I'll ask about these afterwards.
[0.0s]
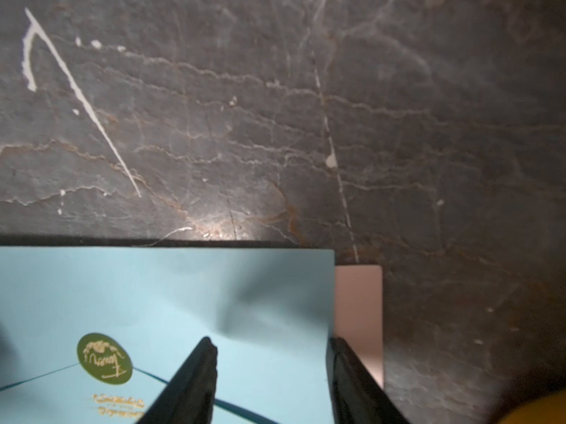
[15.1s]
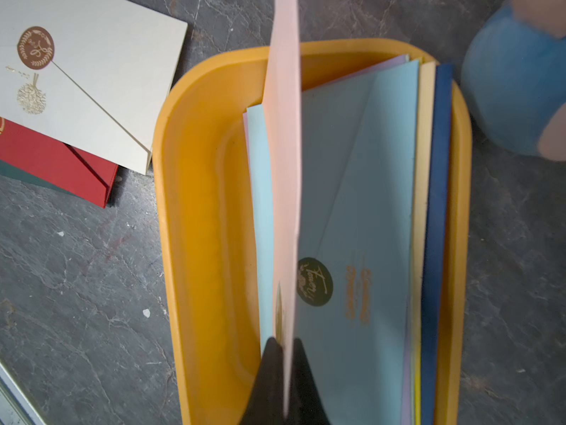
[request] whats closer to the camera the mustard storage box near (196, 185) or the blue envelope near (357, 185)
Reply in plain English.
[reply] Checking the mustard storage box near (196, 185) against the blue envelope near (357, 185), the one with less depth is the blue envelope.
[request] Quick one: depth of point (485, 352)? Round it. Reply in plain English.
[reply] The range from the camera to point (485, 352) is 19 centimetres.
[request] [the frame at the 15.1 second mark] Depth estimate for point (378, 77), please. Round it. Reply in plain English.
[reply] The distance between the lens and point (378, 77) is 11 centimetres.
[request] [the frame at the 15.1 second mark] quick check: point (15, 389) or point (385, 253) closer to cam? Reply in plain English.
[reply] Between point (15, 389) and point (385, 253), the one more in the foreground is point (385, 253).
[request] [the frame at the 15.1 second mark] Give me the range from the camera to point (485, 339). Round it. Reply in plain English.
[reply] Relative to the camera, point (485, 339) sits at a depth of 19 centimetres.
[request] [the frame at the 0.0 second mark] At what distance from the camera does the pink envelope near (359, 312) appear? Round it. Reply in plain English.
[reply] The camera is separated from the pink envelope near (359, 312) by 9 centimetres.
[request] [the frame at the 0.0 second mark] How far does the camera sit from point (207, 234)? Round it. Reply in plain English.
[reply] The range from the camera to point (207, 234) is 9 centimetres.
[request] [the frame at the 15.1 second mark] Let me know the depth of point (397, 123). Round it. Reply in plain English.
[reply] Seen from the camera, point (397, 123) lies at a depth of 11 centimetres.
